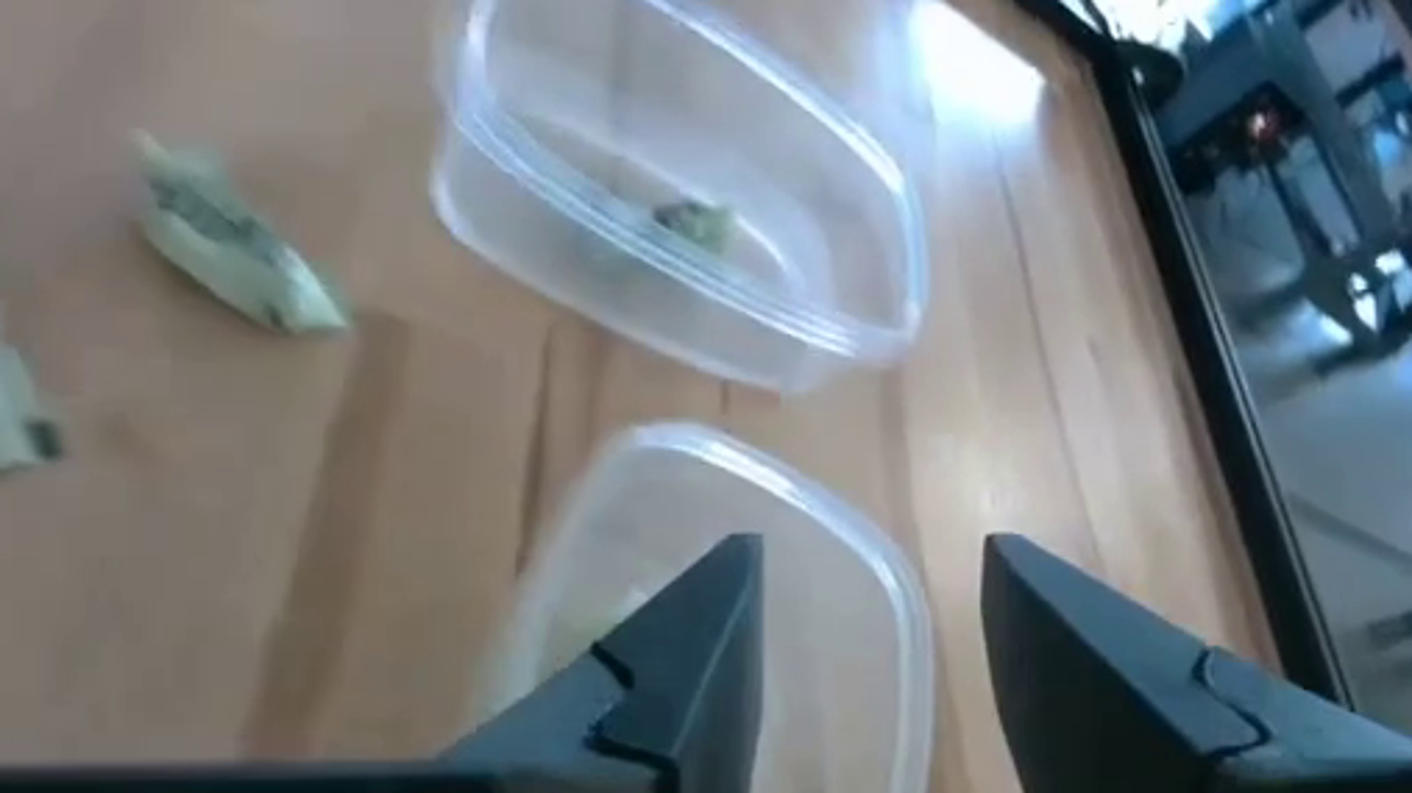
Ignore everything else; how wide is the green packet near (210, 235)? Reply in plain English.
Edge to edge, the green packet near (210, 235) spans 0.7 inches.

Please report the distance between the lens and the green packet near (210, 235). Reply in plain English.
In this image, the depth of the green packet near (210, 235) is roughly 7.3 inches.

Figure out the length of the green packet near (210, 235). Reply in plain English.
From one end to the other, the green packet near (210, 235) is roughly 2.0 inches.

